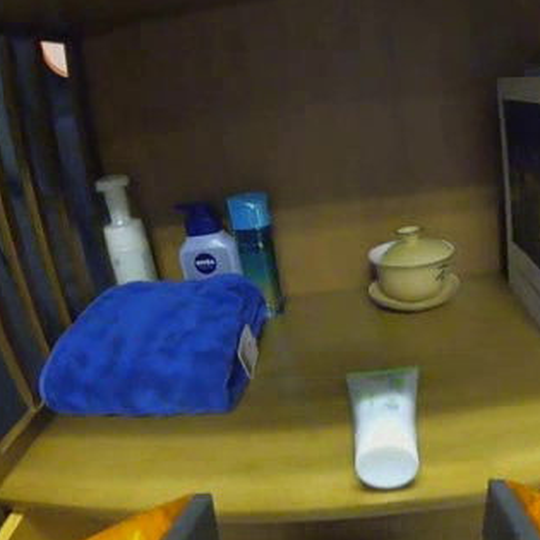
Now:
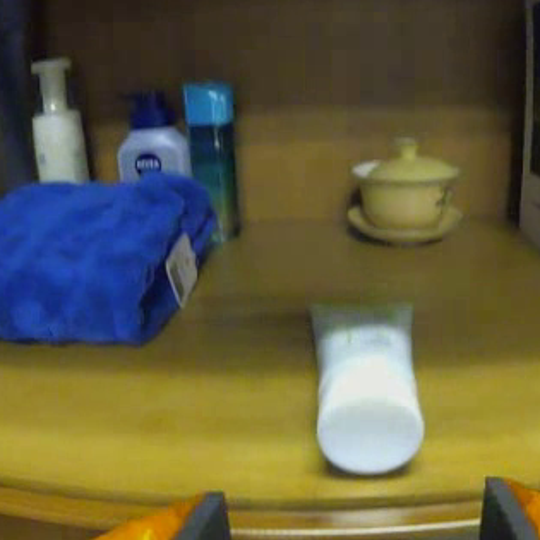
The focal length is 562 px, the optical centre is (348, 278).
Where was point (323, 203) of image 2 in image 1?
[348, 277]
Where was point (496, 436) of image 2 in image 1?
[476, 459]
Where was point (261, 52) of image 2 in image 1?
[284, 152]
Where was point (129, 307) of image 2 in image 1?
[219, 389]
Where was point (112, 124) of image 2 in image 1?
[169, 226]
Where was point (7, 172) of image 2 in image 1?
[90, 275]
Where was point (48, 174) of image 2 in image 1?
[124, 274]
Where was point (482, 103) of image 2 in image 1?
[472, 182]
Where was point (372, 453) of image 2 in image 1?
[390, 476]
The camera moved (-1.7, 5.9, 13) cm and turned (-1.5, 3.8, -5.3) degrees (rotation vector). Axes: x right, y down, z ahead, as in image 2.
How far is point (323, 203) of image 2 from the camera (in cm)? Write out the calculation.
Same point in image 1: (348, 277)
Lens distortion: too large to triangulate
Depth by eye ~ 54.9 cm
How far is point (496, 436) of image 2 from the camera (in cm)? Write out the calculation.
Same point in image 1: (476, 459)
Lens distortion: too large to triangulate
Depth by eye ~ 22.9 cm
